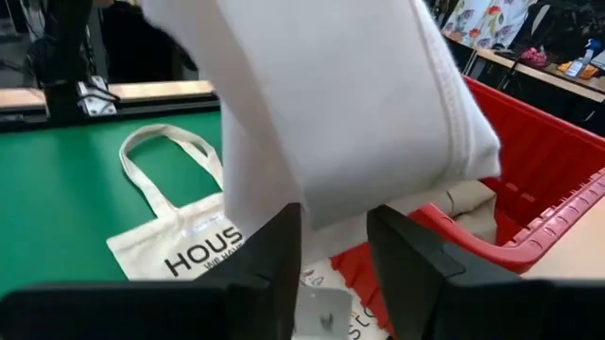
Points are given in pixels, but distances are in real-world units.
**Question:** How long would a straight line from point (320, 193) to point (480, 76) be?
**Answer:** 131.2 inches.

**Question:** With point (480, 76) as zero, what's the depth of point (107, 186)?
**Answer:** -92.1 inches.

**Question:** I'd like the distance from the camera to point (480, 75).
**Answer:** 111.5 inches.

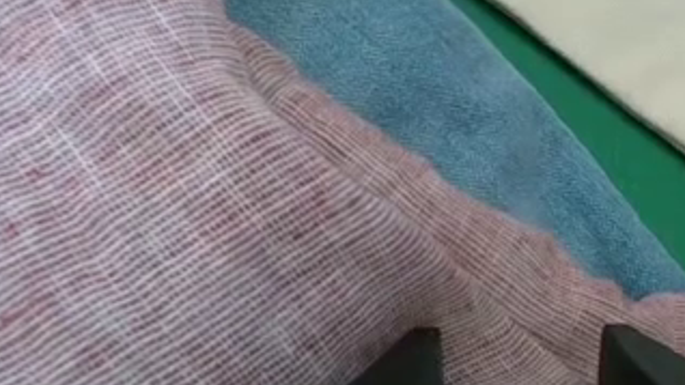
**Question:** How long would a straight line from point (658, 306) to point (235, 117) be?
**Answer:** 3.3 inches.

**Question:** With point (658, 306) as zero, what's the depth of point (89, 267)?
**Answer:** -0.9 inches.

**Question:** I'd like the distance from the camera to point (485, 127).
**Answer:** 6.0 inches.

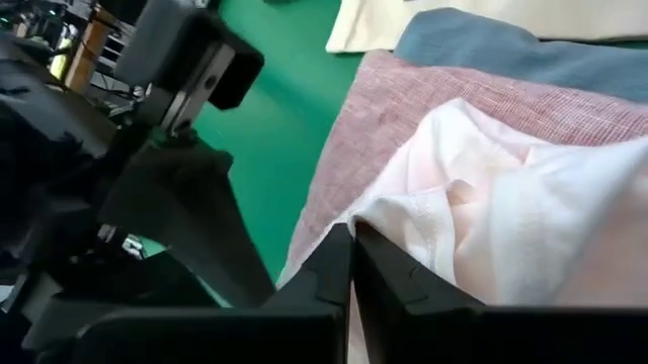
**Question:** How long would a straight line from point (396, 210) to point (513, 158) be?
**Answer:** 1.6 inches.

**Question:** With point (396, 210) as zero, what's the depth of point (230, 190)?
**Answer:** 1.7 inches.

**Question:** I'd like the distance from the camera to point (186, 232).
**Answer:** 4.6 inches.

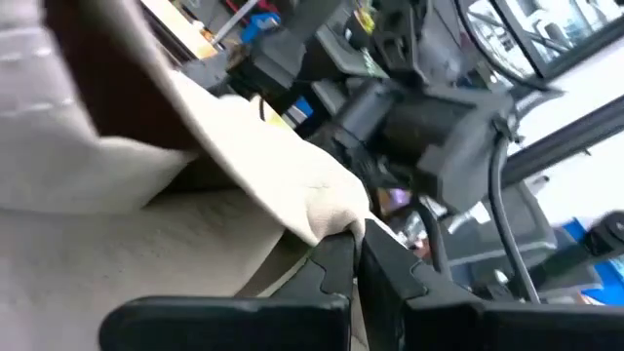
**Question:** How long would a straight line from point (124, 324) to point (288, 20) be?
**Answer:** 18.5 inches.

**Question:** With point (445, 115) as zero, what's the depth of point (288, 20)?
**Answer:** 9.2 inches.

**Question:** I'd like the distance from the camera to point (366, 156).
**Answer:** 9.9 inches.

